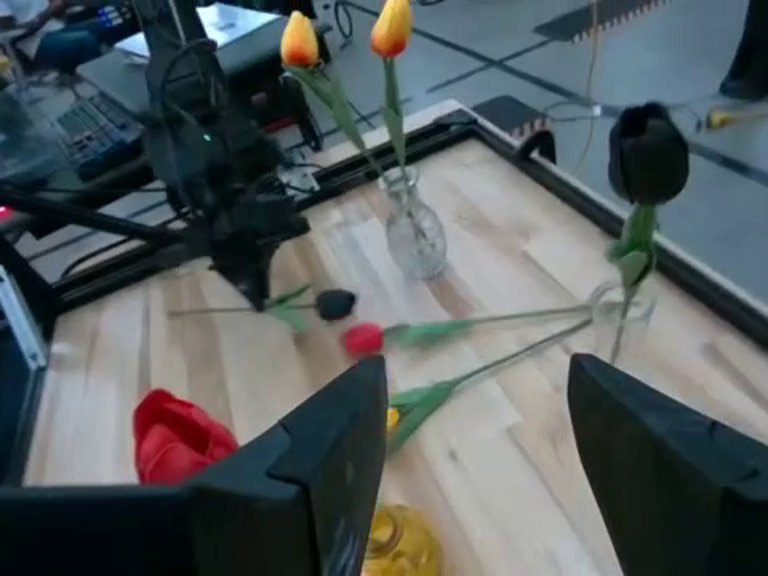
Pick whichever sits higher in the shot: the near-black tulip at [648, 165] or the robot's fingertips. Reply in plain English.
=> In the shot, the near-black tulip at [648, 165] appears higher than the robot's fingertips.
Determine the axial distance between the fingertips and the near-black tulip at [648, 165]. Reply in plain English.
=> That'd be 4.9 inches.
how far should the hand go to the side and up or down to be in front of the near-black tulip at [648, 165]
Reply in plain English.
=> 3.2 inches right and 1.1 inches up, then it's aligned.
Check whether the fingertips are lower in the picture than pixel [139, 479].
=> No.
